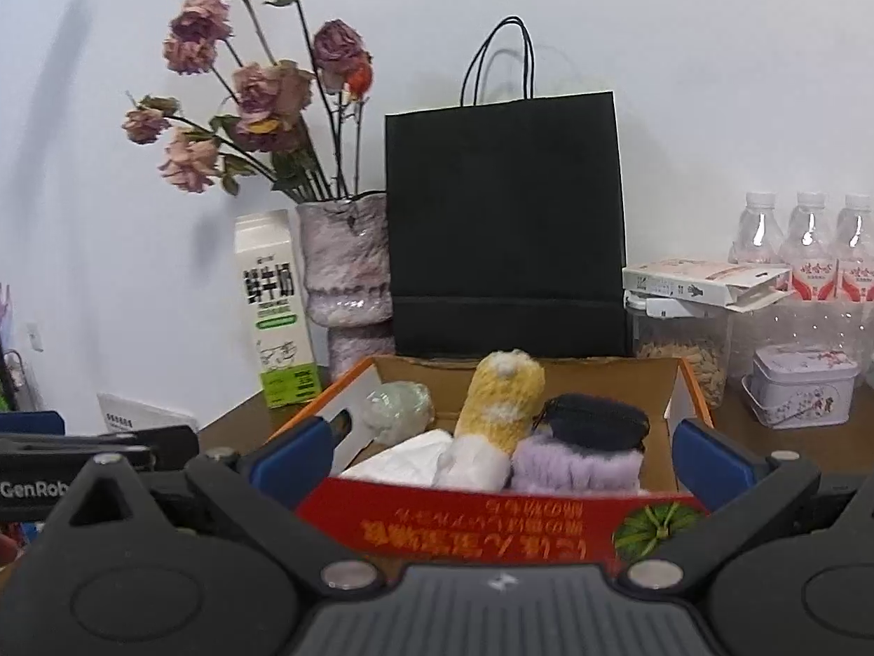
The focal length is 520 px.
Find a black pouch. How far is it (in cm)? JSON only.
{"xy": [598, 424], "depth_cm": 33.5}
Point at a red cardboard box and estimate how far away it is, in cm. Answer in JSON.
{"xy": [388, 522], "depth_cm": 32.5}
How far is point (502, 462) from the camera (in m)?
0.370
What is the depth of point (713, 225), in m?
0.570
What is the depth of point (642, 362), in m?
0.494
